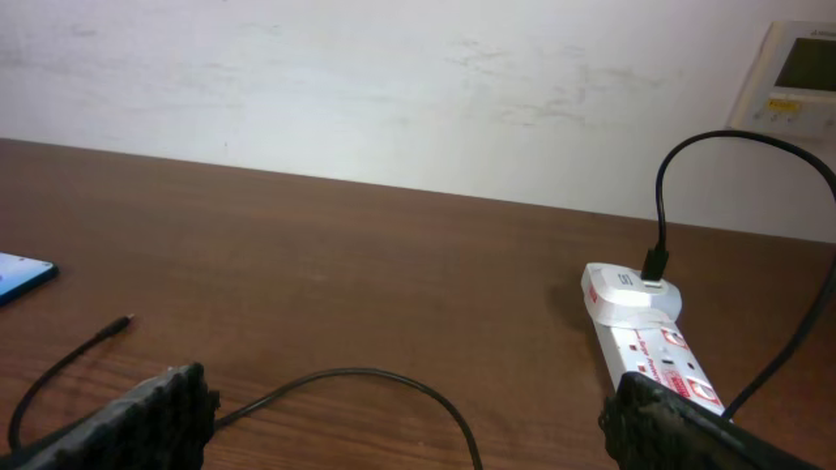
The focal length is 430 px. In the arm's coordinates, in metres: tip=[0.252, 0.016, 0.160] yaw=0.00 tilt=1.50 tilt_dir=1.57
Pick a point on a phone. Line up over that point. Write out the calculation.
Phone: at (24, 272)
Where the gripper would land: below the picture
Error right in the picture ≈ -0.341 m
Error up in the picture ≈ 0.245 m
Picture right, in the arm's axes = (cos(yaw), sin(yaw)) = (cos(0.00), sin(0.00)) = (1.000, 0.000)
Picture up, in the arm's axes = (-sin(yaw), cos(yaw)) = (0.000, 1.000)
Move = error right × picture right + error up × picture up = -0.341 × (1.000, 0.000) + 0.245 × (0.000, 1.000) = (-0.341, 0.245) m
Target = tip + move = (0.252, 0.016) + (-0.341, 0.245) = (-0.089, 0.261) m
Distance to move = √((-0.341)² + 0.245²) = 0.420 m
Already lined up (within 0.02 m)? 0.420 ≥ 0.02, so no
